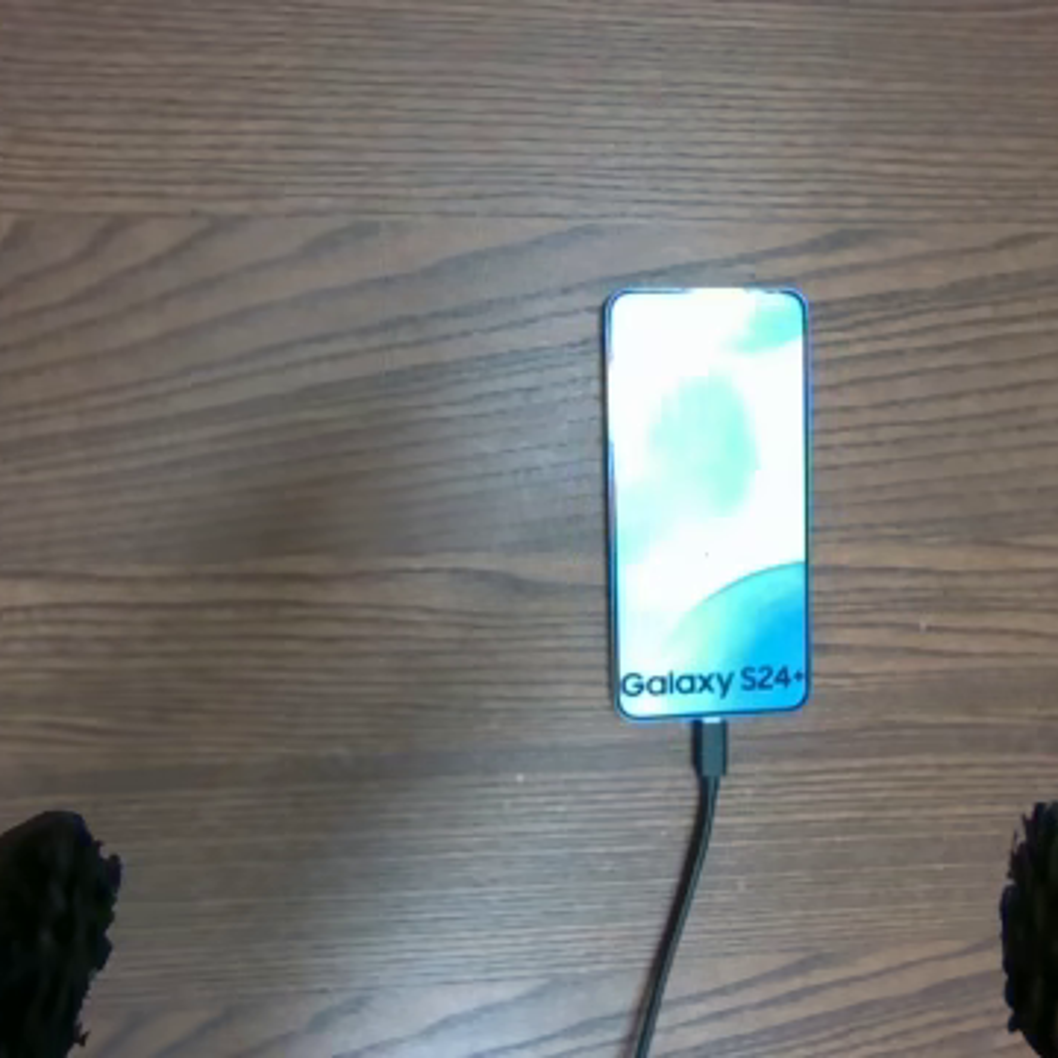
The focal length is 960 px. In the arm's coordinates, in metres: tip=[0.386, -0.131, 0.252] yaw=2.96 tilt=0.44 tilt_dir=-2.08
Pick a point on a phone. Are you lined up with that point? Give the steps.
Phone: pixel (706, 348)
Spot straight below the gripper: (461, 596)
Offset right in the image ≈ 0.087 m
Offset up in the image ≈ 0.091 m
Image right, in the arm's axes = (cos(yaw), sin(yaw)) = (cos(2.96), sin(2.96)) = (-0.984, 0.181)
Image up, in the arm's axes = (-sin(yaw), cos(yaw)) = (-0.181, -0.984)
Move = offset right · image right + offset up · image up = 0.087 · (-0.984, 0.181) + 0.091 · (-0.181, -0.984) = (-0.102, -0.074) m
New position = tip + move = (0.386, -0.131) + (-0.102, -0.074) = (0.284, -0.205) m
Distance to move = √((-0.102)² + (-0.074)²) = 0.126 m
Lined up (within 0.02 m)? 0.126 ≥ 0.02, so no
